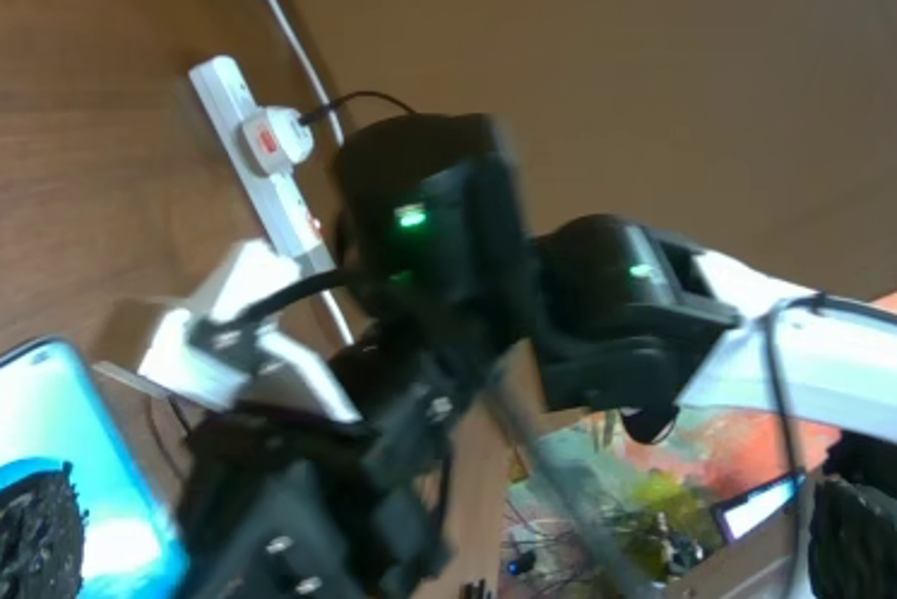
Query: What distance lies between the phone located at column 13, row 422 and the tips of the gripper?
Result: 4.5 inches.
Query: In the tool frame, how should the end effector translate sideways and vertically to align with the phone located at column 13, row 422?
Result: Left: 3.7 inches / down: 1.3 inches.
